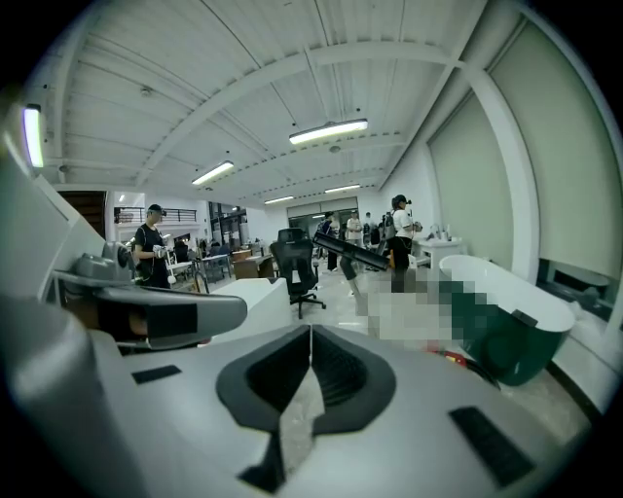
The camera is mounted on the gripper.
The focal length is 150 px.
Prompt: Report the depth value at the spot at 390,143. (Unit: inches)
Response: Somewhere near 92.7 inches.

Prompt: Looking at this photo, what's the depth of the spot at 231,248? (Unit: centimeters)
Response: 487.0 centimeters or so.

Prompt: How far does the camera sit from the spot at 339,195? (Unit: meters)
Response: Somewhere near 4.584 meters.

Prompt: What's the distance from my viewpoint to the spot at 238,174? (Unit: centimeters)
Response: Estimated at 330.9 centimeters.

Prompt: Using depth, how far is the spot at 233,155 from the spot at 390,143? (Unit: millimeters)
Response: Best guess: 3207 millimeters.

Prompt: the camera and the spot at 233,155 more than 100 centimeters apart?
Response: Yes

